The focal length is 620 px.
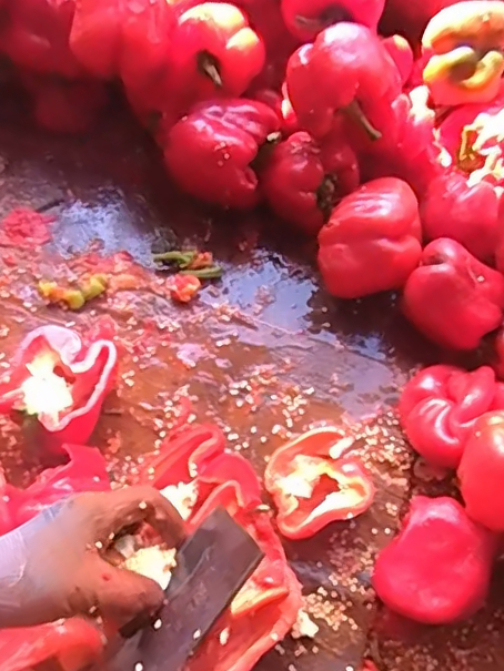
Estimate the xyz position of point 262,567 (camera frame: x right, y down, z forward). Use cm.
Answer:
(0.8, 17.7, 46.7)

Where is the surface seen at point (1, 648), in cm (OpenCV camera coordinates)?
(-18.9, 23.7, 45.8)

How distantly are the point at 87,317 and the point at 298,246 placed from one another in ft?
0.764

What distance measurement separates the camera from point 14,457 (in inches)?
21.99

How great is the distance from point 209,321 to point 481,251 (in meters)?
0.269

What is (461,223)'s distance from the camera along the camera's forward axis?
1.938ft

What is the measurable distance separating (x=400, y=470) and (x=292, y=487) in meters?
0.101

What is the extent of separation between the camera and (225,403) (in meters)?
0.576

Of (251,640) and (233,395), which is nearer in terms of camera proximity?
(251,640)

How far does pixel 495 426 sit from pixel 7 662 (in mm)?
395

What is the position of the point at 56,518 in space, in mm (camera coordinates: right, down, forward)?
(-119, 111, 370)

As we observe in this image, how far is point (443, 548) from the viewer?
457 millimetres

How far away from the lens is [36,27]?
0.638 metres

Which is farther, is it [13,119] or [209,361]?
[13,119]

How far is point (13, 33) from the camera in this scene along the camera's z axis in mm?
641

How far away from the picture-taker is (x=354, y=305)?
2.121ft

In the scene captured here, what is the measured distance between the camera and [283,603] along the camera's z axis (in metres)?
0.459

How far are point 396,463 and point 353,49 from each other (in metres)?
0.361

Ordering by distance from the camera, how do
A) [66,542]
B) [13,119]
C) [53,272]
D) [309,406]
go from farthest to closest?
[13,119], [53,272], [309,406], [66,542]

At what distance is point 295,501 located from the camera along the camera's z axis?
20.17 inches

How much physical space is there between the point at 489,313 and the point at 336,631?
300 mm

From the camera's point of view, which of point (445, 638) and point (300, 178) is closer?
point (445, 638)

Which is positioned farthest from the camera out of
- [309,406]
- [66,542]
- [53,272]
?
[53,272]
